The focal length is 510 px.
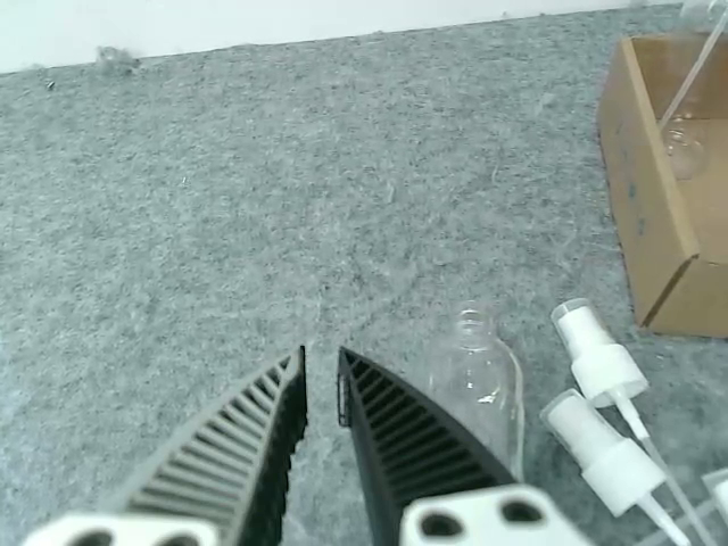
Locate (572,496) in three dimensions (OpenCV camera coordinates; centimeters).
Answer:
(9.1, 9.5, 22.4)

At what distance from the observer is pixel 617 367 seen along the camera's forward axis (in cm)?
21.7

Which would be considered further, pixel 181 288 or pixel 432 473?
pixel 181 288

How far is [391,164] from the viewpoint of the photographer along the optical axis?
0.364 meters

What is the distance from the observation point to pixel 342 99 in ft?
1.351

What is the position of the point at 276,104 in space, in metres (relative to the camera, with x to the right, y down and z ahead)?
(-0.070, -0.142, 0.419)

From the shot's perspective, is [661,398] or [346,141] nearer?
[661,398]

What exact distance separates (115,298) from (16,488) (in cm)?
11.5

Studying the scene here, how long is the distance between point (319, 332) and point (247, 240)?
0.087 metres

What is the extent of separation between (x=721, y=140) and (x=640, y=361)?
18.9 centimetres

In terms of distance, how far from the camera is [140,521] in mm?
74

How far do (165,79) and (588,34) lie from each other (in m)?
0.369

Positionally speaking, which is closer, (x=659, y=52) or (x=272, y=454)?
(x=272, y=454)

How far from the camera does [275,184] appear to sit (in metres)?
0.364

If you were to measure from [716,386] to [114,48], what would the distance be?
1.855ft

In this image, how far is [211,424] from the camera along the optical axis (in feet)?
0.323

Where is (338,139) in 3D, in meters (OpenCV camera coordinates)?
(-0.018, -0.104, 0.385)

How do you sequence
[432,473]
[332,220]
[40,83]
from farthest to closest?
[40,83] → [332,220] → [432,473]

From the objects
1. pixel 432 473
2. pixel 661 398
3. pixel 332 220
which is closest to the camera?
pixel 432 473

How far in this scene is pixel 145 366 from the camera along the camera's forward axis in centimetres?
29.0

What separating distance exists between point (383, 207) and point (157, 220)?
0.514 feet

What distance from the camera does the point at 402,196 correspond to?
0.345 m

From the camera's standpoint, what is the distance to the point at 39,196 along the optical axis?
384 millimetres
